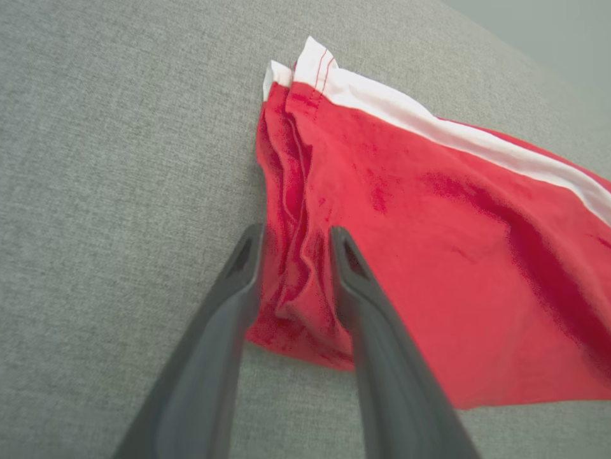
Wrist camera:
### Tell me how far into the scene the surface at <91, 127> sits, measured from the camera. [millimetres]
Looks like 123 mm.

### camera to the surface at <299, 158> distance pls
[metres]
Looks like 0.14 m.

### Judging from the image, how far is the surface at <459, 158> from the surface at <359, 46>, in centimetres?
approx 11 cm

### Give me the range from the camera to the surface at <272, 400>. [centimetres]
I'd estimate 13 cm.

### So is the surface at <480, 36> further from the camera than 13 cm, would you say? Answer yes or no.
Yes.

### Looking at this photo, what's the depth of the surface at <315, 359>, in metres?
I'd say 0.13 m.

